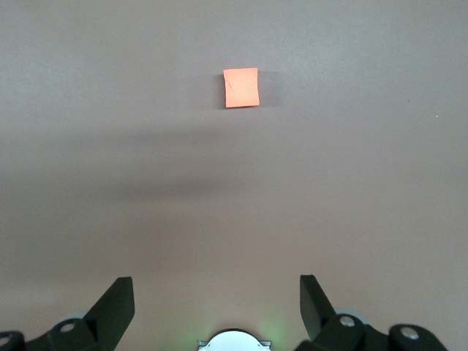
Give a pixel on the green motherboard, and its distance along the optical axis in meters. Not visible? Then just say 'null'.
null
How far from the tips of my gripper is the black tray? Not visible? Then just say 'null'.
null
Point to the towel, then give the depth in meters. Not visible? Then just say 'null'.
null
